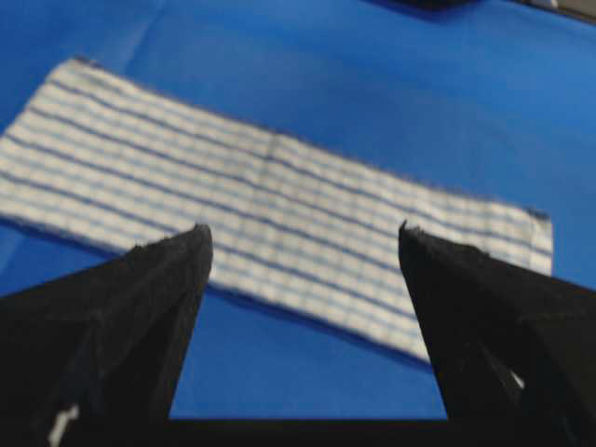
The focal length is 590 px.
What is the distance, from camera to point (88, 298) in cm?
9.1

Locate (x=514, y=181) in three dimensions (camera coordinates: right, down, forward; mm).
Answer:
(175, -30, 458)

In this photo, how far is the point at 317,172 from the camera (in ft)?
1.346

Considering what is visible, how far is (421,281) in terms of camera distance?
144 millimetres

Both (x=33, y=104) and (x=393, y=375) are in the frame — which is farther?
(x=33, y=104)

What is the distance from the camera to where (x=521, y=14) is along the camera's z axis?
61.2cm

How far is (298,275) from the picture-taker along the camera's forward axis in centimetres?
35.8

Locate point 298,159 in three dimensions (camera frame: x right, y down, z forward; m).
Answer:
(0.008, -0.042, 0.413)

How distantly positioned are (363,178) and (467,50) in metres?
0.221

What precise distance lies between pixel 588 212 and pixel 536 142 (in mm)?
75

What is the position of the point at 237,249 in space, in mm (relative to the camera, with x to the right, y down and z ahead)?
(-31, 18, 363)

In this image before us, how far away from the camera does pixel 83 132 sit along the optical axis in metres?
0.399

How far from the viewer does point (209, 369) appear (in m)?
0.321

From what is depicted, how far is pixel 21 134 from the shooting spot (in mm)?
387

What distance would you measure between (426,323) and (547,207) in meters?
0.345

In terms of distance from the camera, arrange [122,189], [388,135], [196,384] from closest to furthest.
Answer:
[196,384]
[122,189]
[388,135]

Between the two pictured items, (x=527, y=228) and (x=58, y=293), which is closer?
(x=58, y=293)

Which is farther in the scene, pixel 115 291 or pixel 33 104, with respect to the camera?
pixel 33 104

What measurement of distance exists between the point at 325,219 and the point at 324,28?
0.740 feet

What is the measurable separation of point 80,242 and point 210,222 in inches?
3.10

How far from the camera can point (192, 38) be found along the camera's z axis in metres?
0.489

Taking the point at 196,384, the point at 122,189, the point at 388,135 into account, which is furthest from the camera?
the point at 388,135

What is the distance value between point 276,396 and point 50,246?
15.7 centimetres
